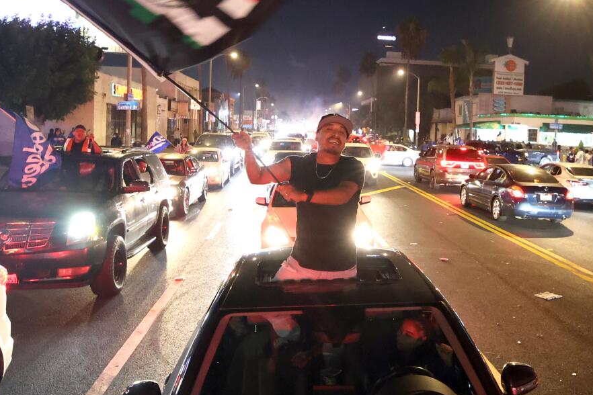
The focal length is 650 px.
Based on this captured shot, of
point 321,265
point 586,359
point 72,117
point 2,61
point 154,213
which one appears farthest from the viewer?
point 72,117

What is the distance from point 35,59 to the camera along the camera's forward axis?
2900cm

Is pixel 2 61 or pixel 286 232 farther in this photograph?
pixel 2 61

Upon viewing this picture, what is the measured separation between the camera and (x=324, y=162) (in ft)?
14.8

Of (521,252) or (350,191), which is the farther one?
(521,252)

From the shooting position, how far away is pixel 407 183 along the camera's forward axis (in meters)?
27.3

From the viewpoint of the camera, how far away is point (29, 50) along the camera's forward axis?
28831 mm

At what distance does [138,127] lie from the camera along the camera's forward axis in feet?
172

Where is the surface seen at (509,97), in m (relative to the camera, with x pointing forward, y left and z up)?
(65.30, -22.39, 10.54)

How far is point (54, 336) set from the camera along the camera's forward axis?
280 inches

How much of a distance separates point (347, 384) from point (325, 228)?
1.32 metres

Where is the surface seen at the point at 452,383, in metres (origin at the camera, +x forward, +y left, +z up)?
(3.01, -0.73, -0.86)

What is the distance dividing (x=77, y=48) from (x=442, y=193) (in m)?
17.9

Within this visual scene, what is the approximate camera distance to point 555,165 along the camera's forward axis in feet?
65.3

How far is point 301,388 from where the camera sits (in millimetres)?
3014

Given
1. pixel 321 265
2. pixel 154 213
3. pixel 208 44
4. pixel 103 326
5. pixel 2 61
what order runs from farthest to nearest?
pixel 2 61 → pixel 154 213 → pixel 103 326 → pixel 321 265 → pixel 208 44

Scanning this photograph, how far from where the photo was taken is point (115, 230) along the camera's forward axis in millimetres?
8694

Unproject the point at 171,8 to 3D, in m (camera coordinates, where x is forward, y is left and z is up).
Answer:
(3.17, 0.59, 0.92)

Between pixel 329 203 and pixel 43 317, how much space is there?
496cm

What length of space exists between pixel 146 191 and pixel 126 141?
36.5 metres

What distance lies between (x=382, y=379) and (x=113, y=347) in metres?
4.31

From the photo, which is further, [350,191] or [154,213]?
[154,213]

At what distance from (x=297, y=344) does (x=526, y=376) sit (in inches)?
43.1
